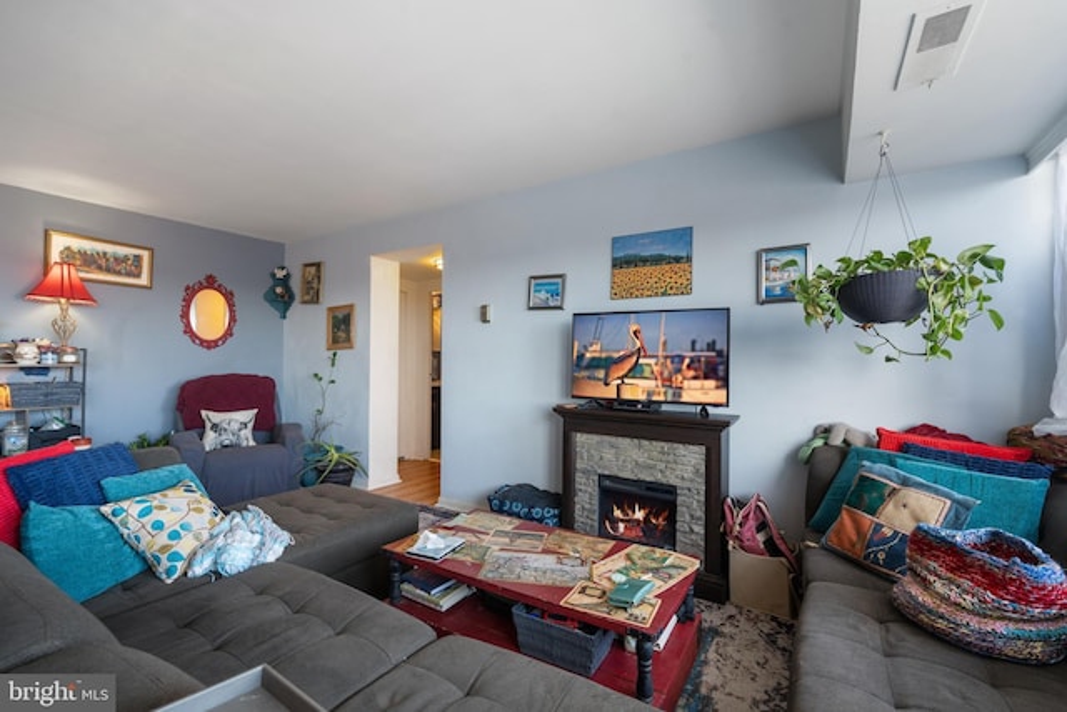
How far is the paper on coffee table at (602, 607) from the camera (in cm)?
150.9
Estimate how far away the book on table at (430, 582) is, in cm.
192.6
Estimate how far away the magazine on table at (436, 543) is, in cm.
194.5
